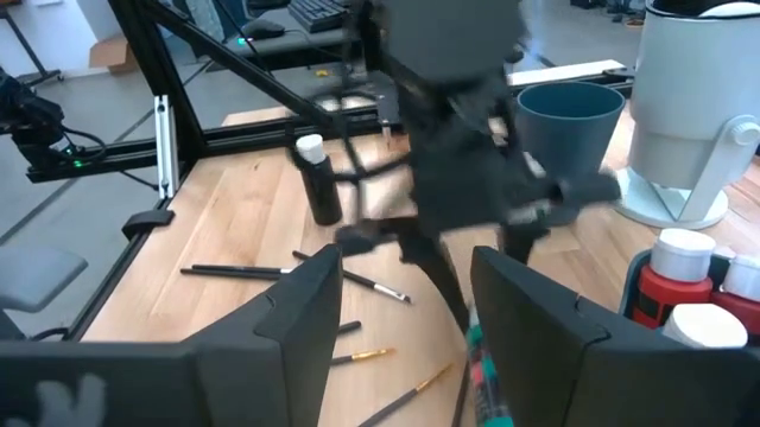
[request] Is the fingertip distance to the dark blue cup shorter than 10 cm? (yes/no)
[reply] no
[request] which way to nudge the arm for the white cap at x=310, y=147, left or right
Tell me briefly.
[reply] From what I can see, left.
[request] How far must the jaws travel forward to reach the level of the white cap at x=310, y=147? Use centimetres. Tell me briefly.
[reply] Something like 28.5 cm.
